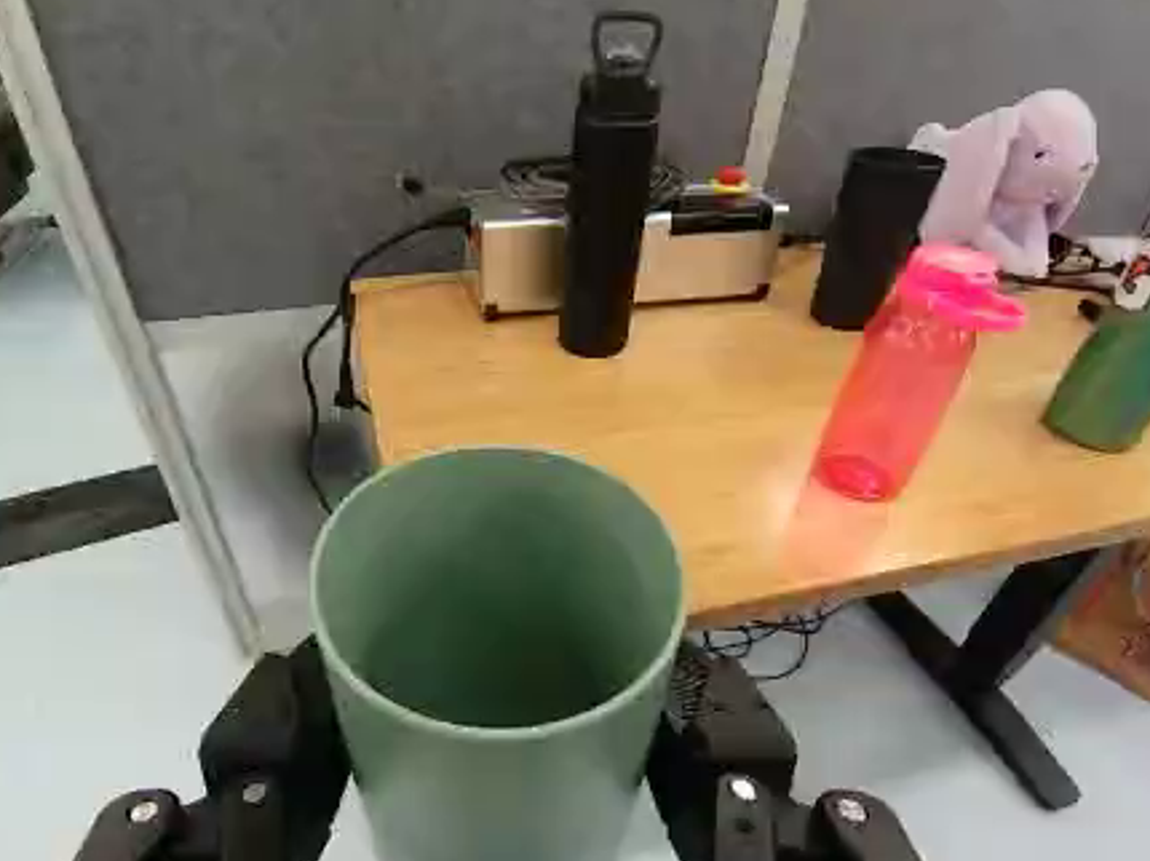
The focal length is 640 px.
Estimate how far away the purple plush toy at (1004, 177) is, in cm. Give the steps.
True size ≈ 18.7 cm
Opposite edges: (1004, 108), (1004, 274)
Size in the image = 274 − 108 = 166 px
Distance = focal length × true size ÷ size in the image = 640 × 18.7 ÷ 166 = 72.1 cm
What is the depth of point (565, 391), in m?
0.602
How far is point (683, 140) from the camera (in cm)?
84.2
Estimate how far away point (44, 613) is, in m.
1.239
